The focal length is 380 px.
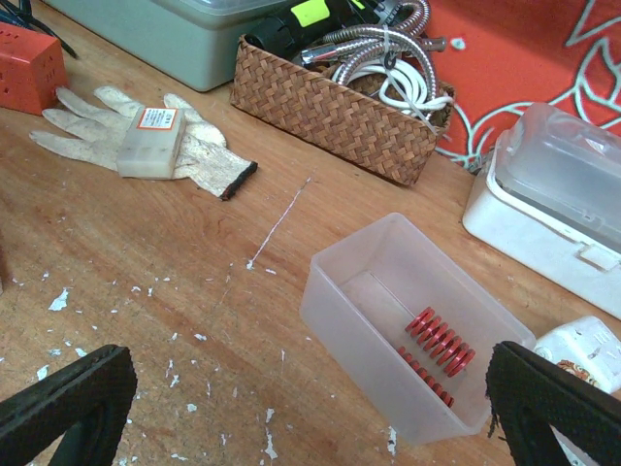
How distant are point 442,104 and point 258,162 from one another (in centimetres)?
22.8

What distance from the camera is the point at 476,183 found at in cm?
49.6

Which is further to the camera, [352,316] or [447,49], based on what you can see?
[447,49]

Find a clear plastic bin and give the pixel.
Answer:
(369, 291)

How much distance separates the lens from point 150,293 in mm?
286

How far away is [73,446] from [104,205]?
0.286 meters

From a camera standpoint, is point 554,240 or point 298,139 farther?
point 298,139

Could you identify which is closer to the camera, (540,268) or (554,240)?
(554,240)

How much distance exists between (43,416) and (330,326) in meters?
0.222

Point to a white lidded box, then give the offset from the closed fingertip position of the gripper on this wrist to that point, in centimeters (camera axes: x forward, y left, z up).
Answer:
(563, 194), offset (28.1, -25.7, 7.0)

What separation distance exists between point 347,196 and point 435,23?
290mm

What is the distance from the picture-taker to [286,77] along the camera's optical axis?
43.1cm

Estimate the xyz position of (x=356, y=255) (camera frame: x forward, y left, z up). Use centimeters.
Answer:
(31.9, -4.2, -2.1)

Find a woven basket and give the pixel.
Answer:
(329, 107)

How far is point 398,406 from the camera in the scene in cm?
25.2

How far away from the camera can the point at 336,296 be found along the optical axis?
25.1 cm

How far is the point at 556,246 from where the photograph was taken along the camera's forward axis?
405 mm

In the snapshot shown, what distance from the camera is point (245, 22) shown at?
44.4 centimetres

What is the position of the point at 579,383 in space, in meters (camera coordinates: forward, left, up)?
(0.068, -0.050, -0.028)

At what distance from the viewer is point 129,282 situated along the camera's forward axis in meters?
0.287
